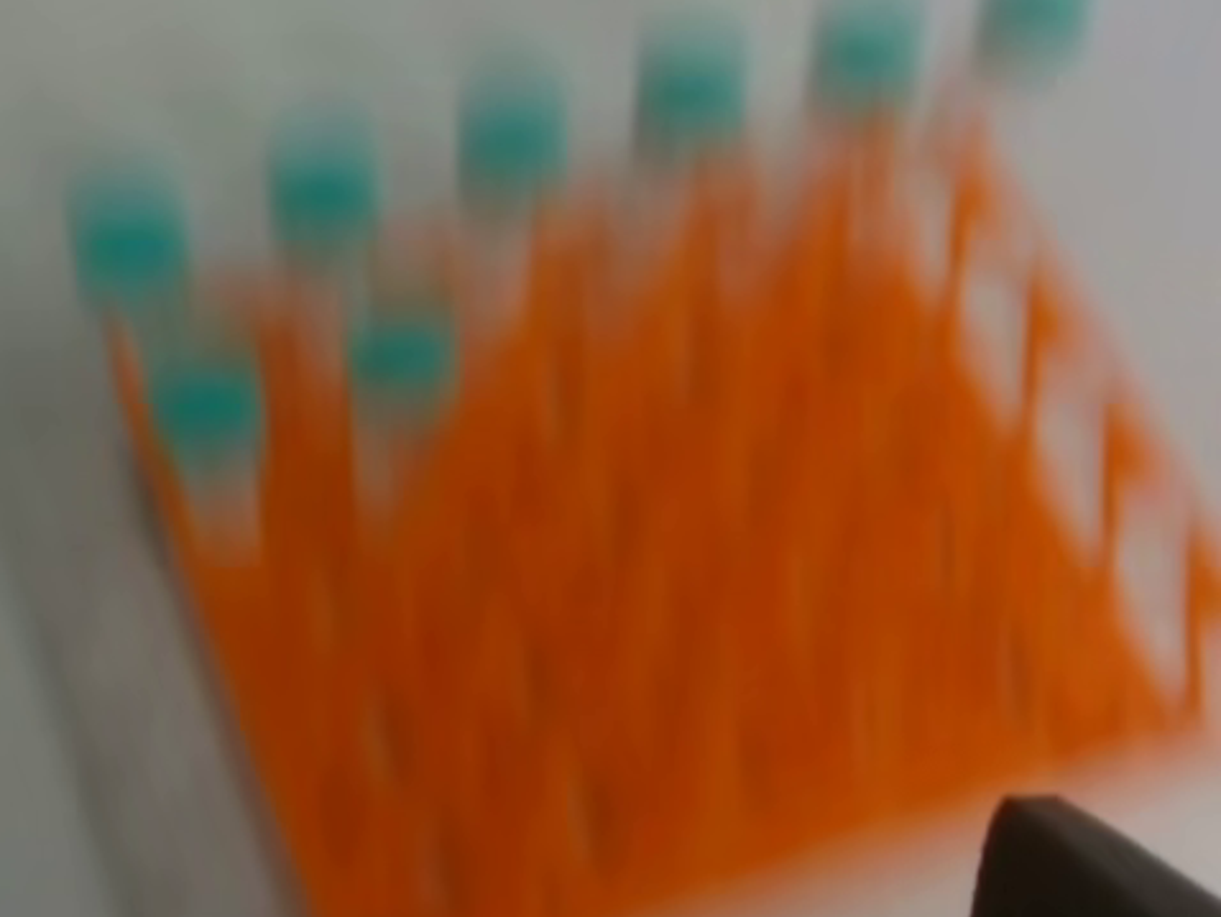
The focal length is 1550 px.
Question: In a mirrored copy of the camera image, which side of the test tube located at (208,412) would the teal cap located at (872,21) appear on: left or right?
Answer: left

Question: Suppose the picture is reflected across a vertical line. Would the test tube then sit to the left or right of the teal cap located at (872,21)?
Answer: right

